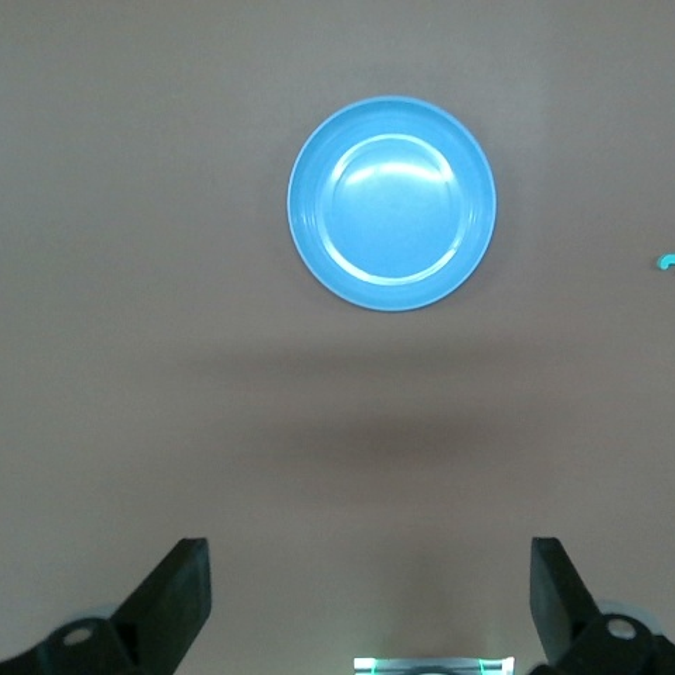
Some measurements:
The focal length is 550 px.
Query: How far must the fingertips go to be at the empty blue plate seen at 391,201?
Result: 16.6 inches
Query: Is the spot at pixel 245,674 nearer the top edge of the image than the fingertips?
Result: no
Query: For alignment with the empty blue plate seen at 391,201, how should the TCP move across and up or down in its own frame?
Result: 0.2 inches left / 6.6 inches up
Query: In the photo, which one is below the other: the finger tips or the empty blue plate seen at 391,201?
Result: the finger tips
